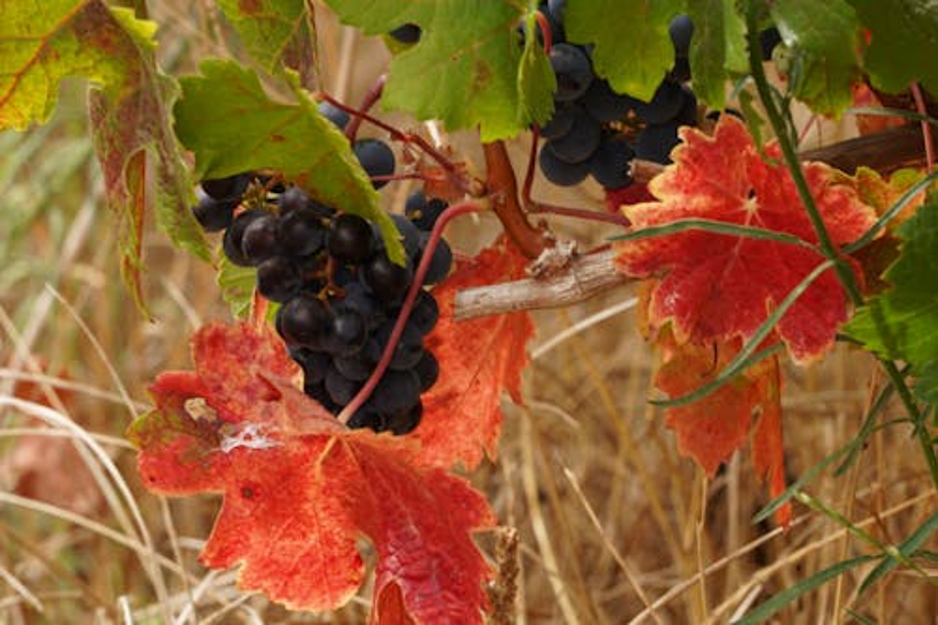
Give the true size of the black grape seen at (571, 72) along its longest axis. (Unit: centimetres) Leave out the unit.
1.5
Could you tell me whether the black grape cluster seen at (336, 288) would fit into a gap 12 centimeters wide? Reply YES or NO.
YES
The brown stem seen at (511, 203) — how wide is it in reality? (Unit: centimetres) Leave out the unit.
0.6
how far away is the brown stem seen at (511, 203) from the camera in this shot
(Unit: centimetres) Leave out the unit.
60.4
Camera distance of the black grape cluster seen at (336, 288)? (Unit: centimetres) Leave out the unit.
57.2
